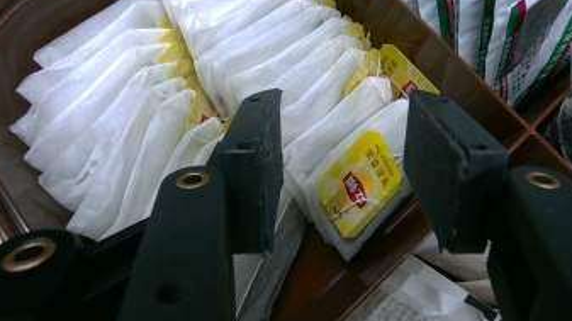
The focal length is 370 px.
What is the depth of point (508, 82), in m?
0.141
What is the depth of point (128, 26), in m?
0.126
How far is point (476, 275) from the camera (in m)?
0.109
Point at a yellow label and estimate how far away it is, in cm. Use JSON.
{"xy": [360, 182], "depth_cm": 12.4}
